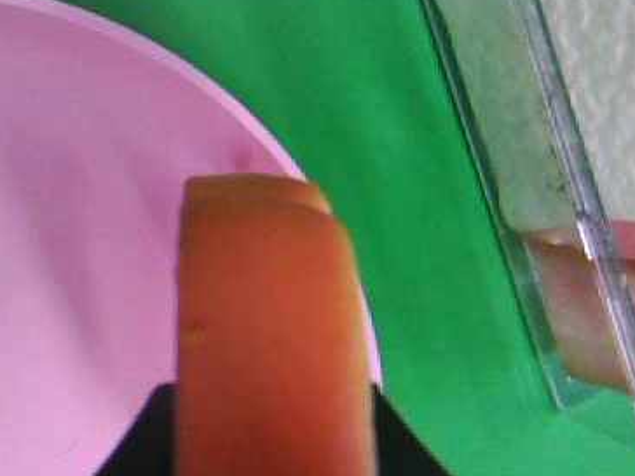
farther from camera: the spot at (44, 47) or the spot at (271, 88)? Tell me briefly.
The spot at (271, 88) is further.
Find the distance between the spot at (184, 82) and the camera. Report lengths in inches. Tell me briefly.
7.8 inches from the camera.
How far do you reckon the spot at (271, 88) is from the spot at (184, 82) in inches? Tell me briefly.
Straight line: 1.9 inches.
Estimate the distance from the camera to the spot at (109, 126). Report lengths in inches. Tell me briefly.
The camera is 8.2 inches from the spot at (109, 126).
